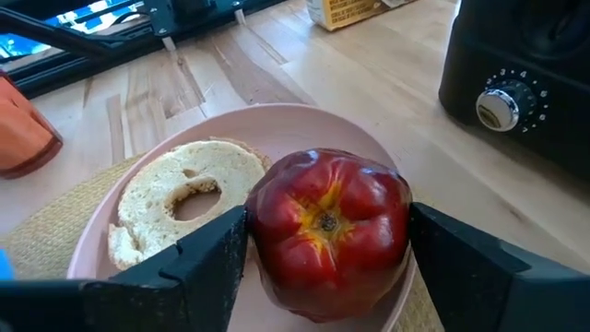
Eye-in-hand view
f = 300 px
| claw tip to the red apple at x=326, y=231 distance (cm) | 1.2 |
